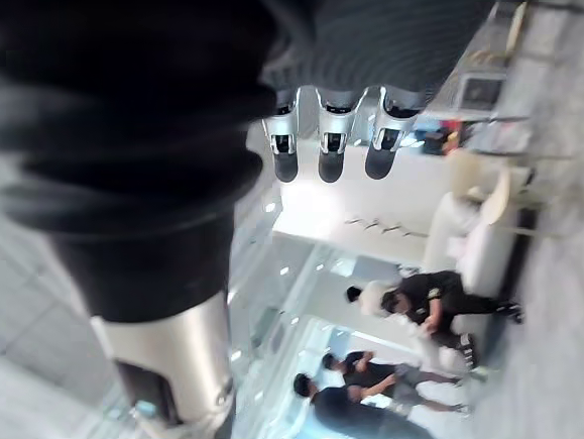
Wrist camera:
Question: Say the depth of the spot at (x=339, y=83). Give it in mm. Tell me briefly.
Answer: The range from the camera to the spot at (x=339, y=83) is 83 mm.

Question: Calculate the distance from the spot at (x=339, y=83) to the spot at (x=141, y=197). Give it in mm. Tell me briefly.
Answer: Going straight from the spot at (x=339, y=83) to the spot at (x=141, y=197) covers 58 mm.

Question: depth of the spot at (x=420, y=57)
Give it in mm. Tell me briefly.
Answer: From where the picture was taken, the spot at (x=420, y=57) is about 77 mm away.

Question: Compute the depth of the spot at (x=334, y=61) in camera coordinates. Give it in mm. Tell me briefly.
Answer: The range from the camera to the spot at (x=334, y=61) is 76 mm.

